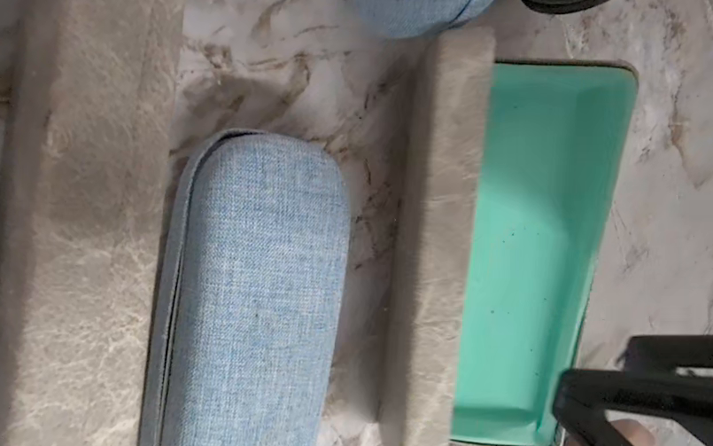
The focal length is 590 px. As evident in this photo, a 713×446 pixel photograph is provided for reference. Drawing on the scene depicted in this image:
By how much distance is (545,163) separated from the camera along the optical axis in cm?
27.1

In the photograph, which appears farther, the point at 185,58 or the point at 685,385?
the point at 185,58

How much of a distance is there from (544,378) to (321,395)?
0.122m

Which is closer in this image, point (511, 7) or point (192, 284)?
point (192, 284)

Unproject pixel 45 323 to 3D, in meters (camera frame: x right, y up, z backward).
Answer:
(-0.066, -0.020, -0.114)

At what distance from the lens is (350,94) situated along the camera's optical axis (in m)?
0.250

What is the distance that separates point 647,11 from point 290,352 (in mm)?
299

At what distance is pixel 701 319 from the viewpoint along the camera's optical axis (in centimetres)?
51.8

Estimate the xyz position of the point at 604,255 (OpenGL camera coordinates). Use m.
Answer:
(0.144, -0.022, -0.404)

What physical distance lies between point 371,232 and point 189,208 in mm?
101

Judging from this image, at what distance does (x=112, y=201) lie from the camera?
121 millimetres

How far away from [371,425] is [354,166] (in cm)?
11.7

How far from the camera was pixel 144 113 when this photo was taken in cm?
12.4

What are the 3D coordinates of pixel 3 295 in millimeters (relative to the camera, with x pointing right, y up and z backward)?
(-80, -15, -121)

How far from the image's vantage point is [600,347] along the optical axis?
42.1 cm

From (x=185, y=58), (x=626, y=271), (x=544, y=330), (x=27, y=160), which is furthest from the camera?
(x=626, y=271)

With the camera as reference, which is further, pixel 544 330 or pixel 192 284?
pixel 544 330

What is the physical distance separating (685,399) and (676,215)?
0.314 metres

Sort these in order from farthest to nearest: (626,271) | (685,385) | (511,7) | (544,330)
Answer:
(626,271), (511,7), (544,330), (685,385)

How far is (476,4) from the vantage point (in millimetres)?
222

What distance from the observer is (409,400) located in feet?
0.784

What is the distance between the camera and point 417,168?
0.782 ft
